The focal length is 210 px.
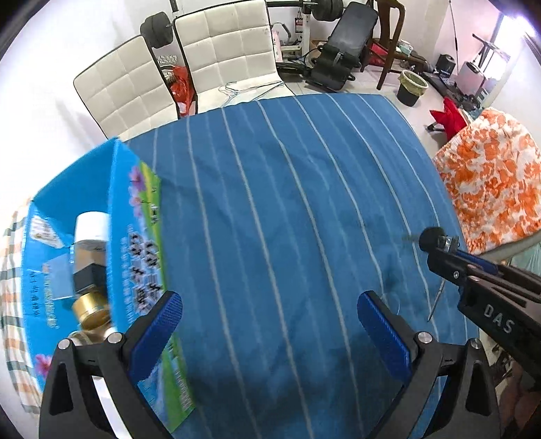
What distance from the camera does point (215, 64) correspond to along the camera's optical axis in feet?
2.428

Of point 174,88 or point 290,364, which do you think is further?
point 174,88

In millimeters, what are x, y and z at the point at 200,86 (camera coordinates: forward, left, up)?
(806, 316, 614)

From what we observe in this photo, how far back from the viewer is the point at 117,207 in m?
0.169

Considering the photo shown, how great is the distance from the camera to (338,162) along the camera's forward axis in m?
0.291

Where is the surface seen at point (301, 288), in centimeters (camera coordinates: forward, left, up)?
(23.3, -3.6, -7.8)

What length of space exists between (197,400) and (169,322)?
7.93 inches

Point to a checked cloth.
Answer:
(10, 272)

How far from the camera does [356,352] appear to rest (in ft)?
0.657

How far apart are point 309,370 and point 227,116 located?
39.7 centimetres

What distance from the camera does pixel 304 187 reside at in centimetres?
27.9

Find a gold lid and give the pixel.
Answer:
(90,307)

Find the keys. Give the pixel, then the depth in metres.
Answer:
[428,238], 0.155 metres

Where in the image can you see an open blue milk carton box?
[139,243]

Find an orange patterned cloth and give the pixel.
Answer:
(492, 195)

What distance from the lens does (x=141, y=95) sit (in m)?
0.716

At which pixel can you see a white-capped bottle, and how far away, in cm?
(92,225), 20.6 cm

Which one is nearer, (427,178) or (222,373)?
(222,373)

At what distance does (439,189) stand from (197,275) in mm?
390

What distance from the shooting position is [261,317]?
22.3 centimetres

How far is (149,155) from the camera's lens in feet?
1.035

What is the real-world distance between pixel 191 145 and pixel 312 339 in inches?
12.97

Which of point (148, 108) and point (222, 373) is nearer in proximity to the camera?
point (222, 373)
